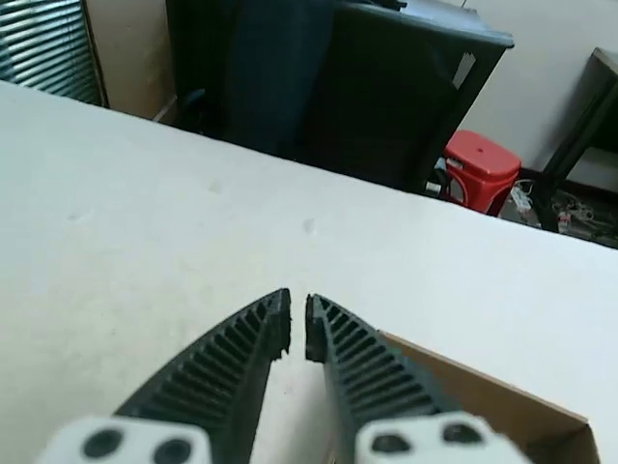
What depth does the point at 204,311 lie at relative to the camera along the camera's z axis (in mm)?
353

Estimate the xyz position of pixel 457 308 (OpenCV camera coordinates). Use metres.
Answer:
(0.136, 0.075, 0.426)

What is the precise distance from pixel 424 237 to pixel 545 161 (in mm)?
1754

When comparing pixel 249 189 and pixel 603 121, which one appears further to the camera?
pixel 603 121

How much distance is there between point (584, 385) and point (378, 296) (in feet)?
0.650

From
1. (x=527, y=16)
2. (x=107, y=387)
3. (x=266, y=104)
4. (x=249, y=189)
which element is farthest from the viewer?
(x=527, y=16)

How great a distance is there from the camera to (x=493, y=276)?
479mm

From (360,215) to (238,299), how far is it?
0.200 meters

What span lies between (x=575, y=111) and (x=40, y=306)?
80.00 inches

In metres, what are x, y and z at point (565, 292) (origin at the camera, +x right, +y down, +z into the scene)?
(0.277, 0.067, 0.488)

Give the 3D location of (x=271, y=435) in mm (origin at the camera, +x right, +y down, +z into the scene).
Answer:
(-31, 136, 292)

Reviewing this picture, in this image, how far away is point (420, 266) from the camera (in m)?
0.464

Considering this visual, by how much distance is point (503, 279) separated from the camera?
480 millimetres

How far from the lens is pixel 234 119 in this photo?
30.01 inches

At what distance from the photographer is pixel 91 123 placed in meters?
0.534

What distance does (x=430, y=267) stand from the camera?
1.530 feet

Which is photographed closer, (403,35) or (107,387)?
(107,387)

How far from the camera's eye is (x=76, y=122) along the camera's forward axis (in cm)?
52.9

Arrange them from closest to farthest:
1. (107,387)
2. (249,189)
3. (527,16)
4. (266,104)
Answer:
(107,387), (249,189), (266,104), (527,16)

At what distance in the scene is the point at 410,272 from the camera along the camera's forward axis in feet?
1.485

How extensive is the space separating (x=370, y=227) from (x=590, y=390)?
25.8cm

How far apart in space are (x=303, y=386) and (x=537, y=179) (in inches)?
78.89

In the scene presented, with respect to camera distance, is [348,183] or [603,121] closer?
[348,183]
